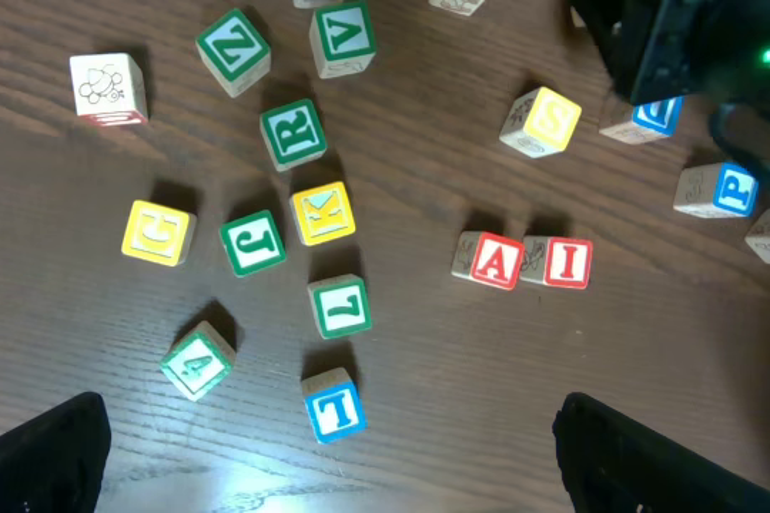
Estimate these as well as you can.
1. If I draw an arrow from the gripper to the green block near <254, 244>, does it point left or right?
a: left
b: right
a
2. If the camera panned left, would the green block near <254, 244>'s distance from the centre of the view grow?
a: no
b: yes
a
